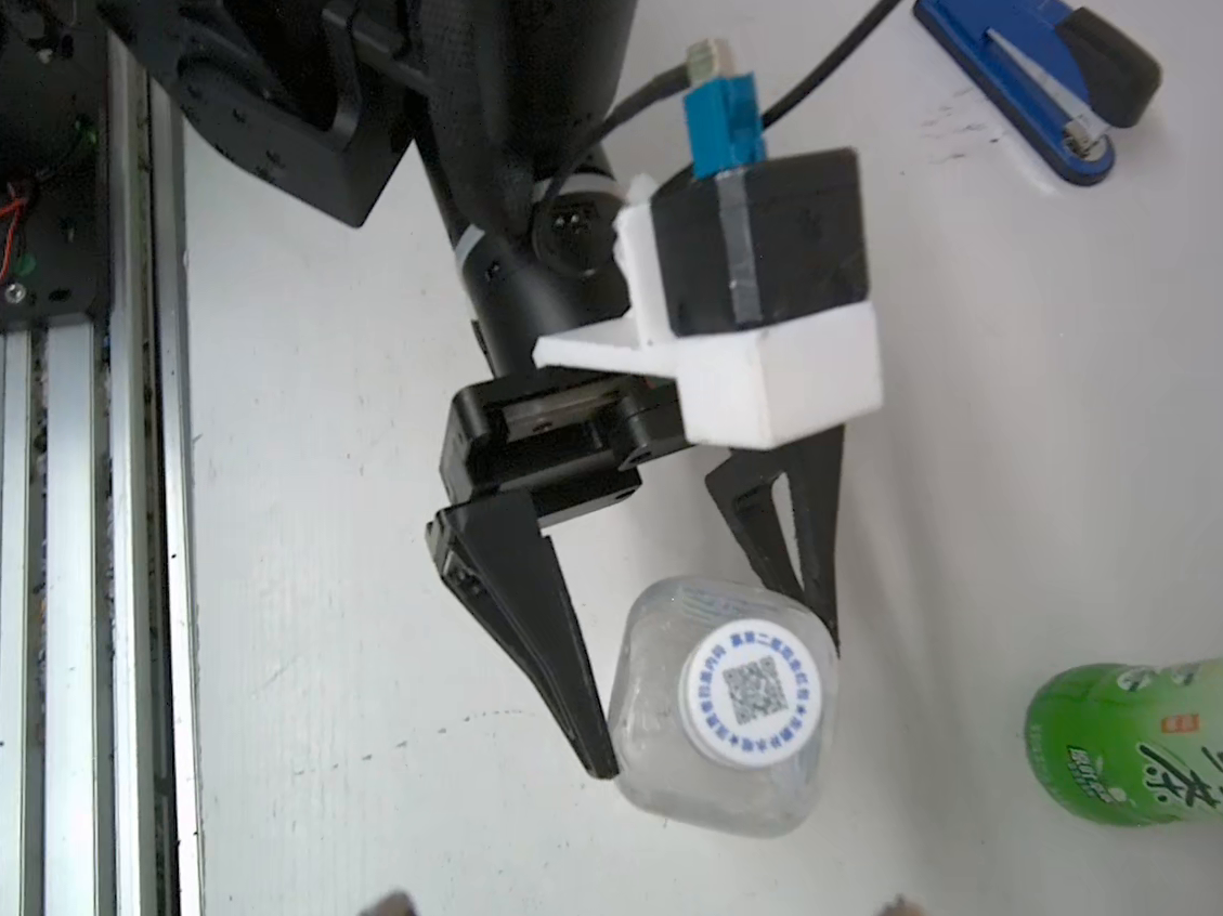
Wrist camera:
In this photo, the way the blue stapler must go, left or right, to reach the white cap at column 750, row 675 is left.
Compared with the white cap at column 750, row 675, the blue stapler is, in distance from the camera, farther.
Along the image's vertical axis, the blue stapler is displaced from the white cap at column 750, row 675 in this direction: up.
